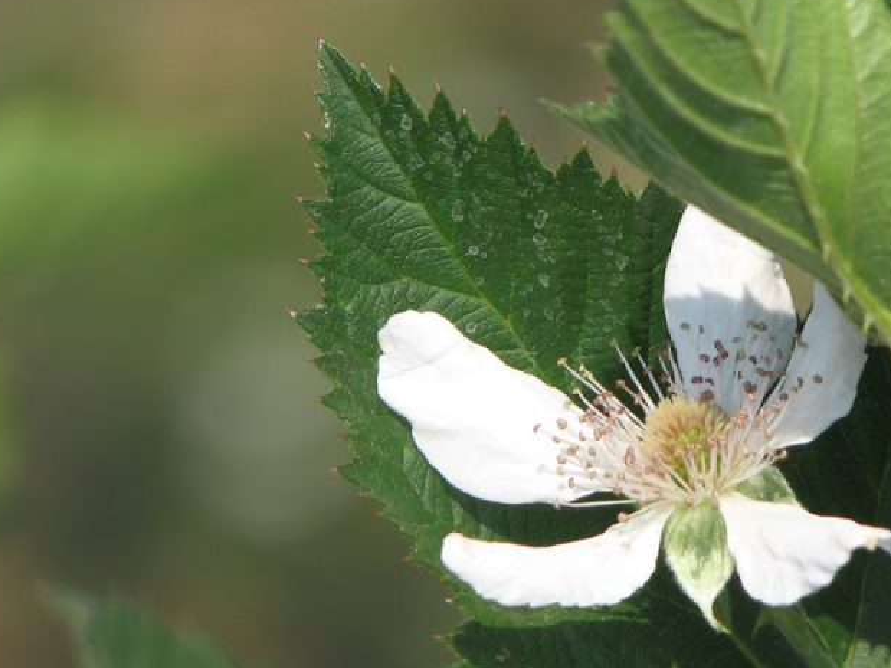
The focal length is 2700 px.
1. Determine the distance from the spot at column 724, row 468 to the white flower at pixel column 647, row 434. Measure in inches.
Approx. 0.3 inches.
2. Is it the case that the white flower at pixel column 647, row 434 is closer to the camera than the spot at column 818, row 252? Reply YES or NO.
NO.
3. Find the distance between the stamen cluster at pixel column 675, row 423 and the camera. Measure in inches.
Approx. 7.7 inches.
4. i need the depth for the green leaf at pixel column 531, row 318
Measure in inches.
Approx. 7.6 inches.
5. Estimate the distance between the camera and the spot at column 724, row 468. Measure in inches.
Approx. 7.5 inches.
6. What's the length of the vector from the stamen cluster at pixel column 675, row 423 to the green leaf at pixel column 531, row 318? Measure in inches.
Approx. 0.5 inches.
7. Can you estimate how far the spot at column 566, row 284 is from the spot at column 383, row 97? Measure in inches.
Approx. 0.7 inches.
